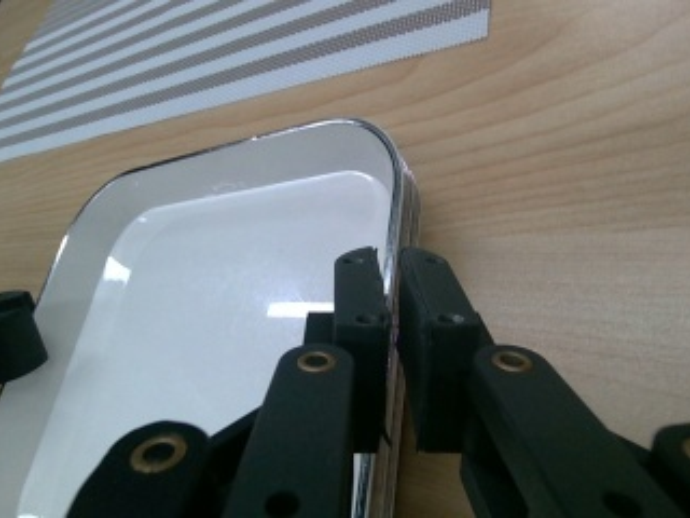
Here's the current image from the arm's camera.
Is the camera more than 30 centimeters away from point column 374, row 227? nope
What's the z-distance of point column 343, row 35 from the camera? 21.6 centimeters
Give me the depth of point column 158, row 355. 17.8 centimeters
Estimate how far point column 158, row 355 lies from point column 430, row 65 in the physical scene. 15.3 centimeters
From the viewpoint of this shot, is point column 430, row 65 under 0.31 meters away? yep
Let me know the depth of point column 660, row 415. 10.2 centimeters
